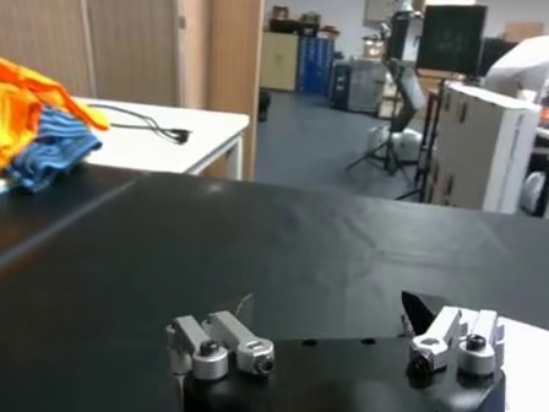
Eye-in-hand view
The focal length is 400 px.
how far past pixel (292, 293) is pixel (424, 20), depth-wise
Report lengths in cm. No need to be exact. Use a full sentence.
The range offset of pixel (424, 20) beyond pixel (292, 293) is 163 cm.
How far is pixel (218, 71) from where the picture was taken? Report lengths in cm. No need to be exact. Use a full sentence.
Along the camera's viewing axis, pixel (218, 71) is 221 cm out.
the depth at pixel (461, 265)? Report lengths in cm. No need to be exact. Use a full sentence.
Seen from the camera, pixel (461, 265) lies at a depth of 44 cm.
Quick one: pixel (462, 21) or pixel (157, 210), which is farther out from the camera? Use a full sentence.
Of pixel (157, 210) and pixel (462, 21), the camera is farther from pixel (462, 21).
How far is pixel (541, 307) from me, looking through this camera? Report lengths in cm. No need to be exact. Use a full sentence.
Pixel (541, 307) sits 37 cm from the camera.
